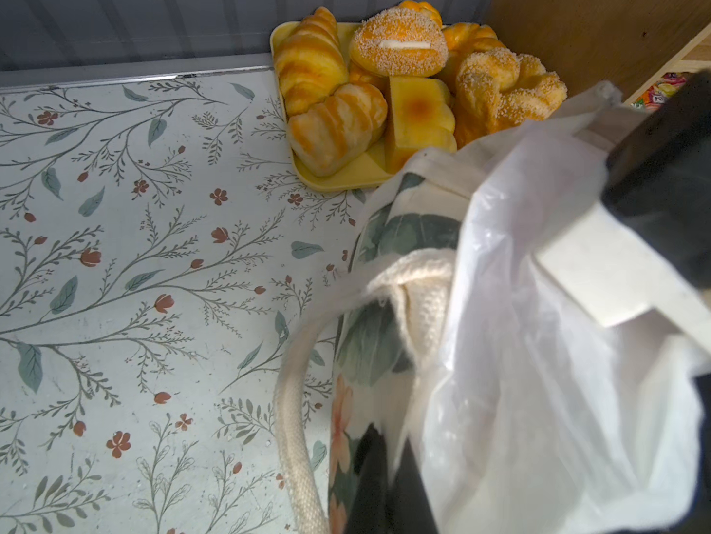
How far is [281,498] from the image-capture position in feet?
0.903

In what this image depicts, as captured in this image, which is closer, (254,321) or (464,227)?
(464,227)

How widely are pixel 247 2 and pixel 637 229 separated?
454 mm

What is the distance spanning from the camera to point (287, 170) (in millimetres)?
367

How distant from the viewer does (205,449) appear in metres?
0.280

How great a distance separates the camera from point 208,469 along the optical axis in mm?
276

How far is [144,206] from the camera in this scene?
33.4cm

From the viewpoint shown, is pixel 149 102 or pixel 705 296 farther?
pixel 149 102

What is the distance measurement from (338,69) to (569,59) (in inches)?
10.04

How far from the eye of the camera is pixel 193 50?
16.27 inches

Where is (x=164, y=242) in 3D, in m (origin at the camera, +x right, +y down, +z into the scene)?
(-0.176, -0.021, 0.325)

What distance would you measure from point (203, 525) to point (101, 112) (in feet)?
1.221

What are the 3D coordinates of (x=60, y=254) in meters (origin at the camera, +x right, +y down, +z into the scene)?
(-0.254, -0.010, 0.312)

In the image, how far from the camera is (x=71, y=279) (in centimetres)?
30.7

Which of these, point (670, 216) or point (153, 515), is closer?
point (670, 216)

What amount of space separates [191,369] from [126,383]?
4.7 centimetres

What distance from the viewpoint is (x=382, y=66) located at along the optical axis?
1.150ft
